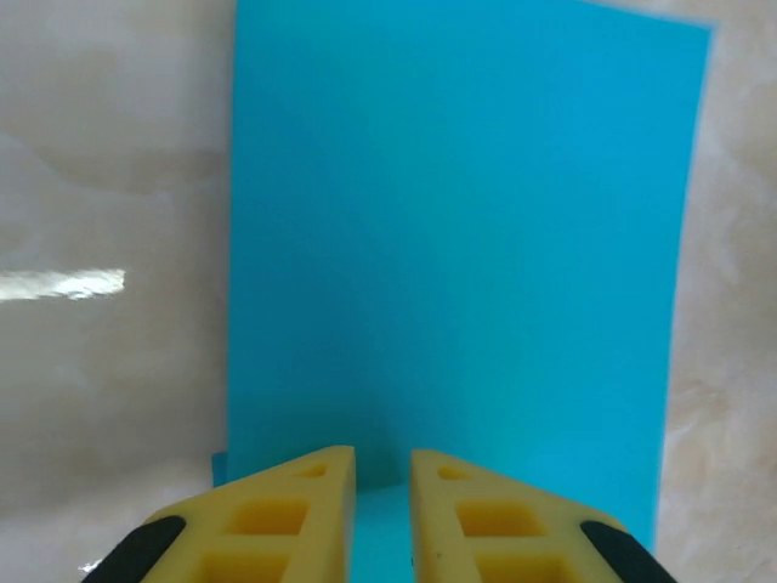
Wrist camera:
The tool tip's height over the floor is 2.3 cm.
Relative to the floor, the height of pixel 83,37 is 0.0 cm.
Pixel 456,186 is 2.2 cm above the floor.
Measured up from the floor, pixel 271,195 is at 1.7 cm.
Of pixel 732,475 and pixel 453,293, pixel 453,293 is higher.
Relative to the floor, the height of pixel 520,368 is 2.4 cm.
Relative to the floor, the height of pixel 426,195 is 2.2 cm.
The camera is 10.5 cm above the floor.
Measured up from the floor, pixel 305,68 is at 1.8 cm.
